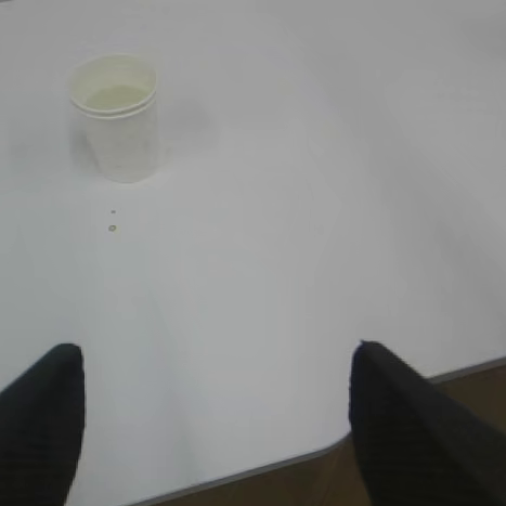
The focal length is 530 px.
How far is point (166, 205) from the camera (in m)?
0.459
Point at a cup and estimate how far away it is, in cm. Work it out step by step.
Pixel: (111, 87)
Edges: (111, 55), (116, 181)
Size in the image = √((116 - 111)² + (181 - 55)²) = 126 px
Actual size ≈ 10.5 cm
Depth = focal length × actual size / size in the image = 530 × 10.5 / 126 = 44.2 cm
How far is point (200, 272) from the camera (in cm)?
41.4
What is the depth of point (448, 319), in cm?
38.1
